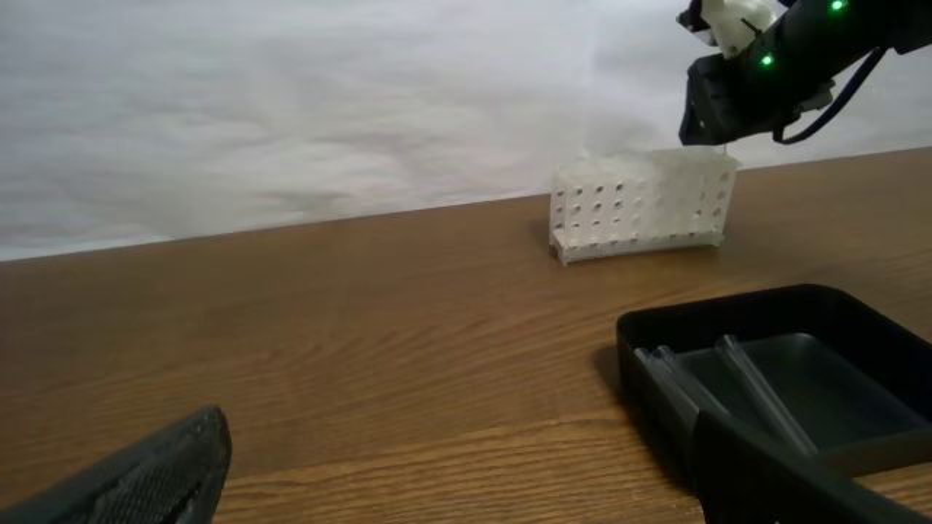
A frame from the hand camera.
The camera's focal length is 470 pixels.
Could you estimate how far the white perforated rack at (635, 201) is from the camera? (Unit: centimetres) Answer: 47.5 cm, roughly.
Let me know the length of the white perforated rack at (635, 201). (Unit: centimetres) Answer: 19.0 cm end to end.
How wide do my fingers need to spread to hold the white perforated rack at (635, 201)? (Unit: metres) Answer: Just about 0.101 m.
